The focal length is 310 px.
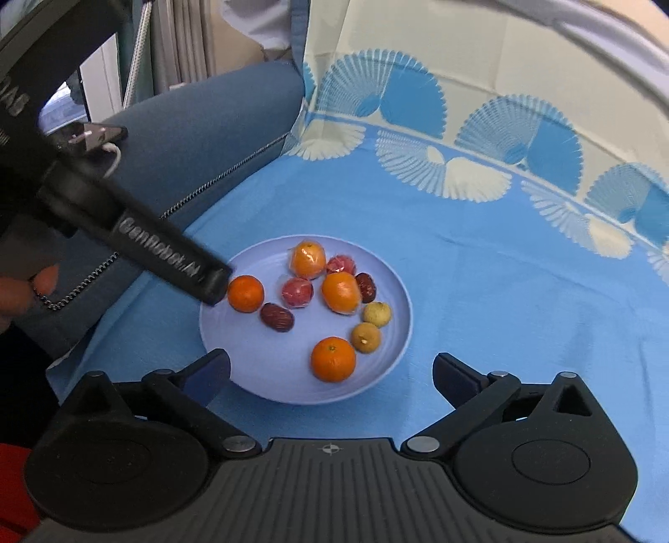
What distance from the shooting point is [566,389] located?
0.071 meters

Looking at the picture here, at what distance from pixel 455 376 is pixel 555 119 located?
23.53 inches

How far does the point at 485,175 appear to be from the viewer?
0.514 m

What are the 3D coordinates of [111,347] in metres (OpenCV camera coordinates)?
(-0.224, 0.068, 0.254)

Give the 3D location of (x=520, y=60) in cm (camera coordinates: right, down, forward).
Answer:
(34.9, -40.7, 39.3)

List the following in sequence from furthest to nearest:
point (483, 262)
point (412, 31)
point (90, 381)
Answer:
point (412, 31) > point (483, 262) > point (90, 381)

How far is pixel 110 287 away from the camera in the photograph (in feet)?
0.923

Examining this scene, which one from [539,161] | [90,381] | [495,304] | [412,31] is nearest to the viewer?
[90,381]

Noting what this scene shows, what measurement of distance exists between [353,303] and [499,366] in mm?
161

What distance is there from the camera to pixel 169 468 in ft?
0.148

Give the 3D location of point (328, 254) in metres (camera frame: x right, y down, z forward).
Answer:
(-0.005, -0.028, 0.350)

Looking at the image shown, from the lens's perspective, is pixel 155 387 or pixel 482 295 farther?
pixel 482 295

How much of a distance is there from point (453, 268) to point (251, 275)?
237mm

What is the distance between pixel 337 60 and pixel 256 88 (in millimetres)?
181

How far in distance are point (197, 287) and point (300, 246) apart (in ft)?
0.708

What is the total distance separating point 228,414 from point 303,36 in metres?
0.704

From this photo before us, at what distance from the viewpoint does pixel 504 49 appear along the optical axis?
395 mm

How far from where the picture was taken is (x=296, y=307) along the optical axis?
0.988ft

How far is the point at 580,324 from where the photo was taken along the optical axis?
298 millimetres

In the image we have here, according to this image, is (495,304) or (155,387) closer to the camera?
(155,387)

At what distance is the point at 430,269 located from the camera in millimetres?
361

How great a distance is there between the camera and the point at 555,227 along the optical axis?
42.9cm

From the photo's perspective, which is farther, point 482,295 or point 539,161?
point 539,161
